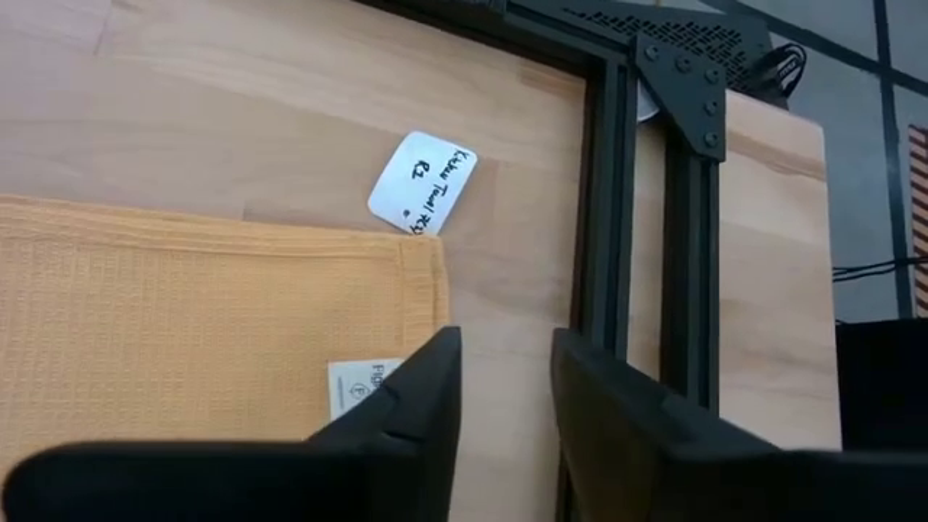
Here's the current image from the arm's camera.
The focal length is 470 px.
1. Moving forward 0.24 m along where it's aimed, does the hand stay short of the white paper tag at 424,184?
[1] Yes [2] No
2
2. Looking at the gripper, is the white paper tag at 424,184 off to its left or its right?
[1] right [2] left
2
